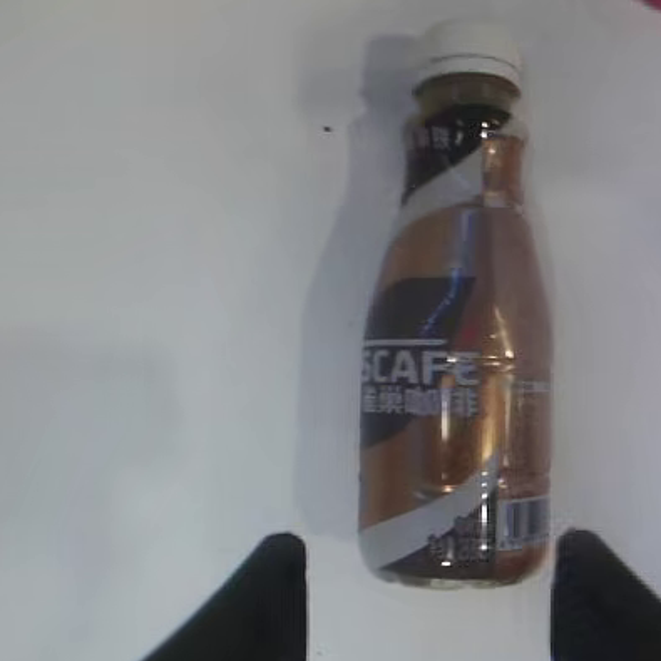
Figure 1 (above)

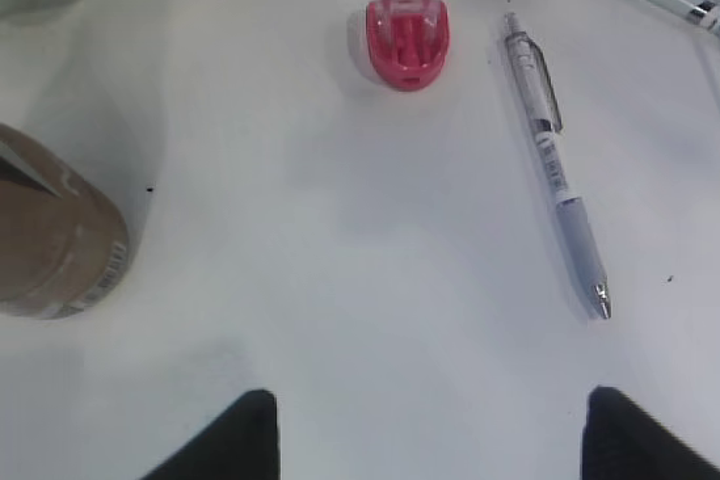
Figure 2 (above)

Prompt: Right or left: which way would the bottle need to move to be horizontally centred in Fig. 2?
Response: Right.

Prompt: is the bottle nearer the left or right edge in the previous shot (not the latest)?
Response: Right.

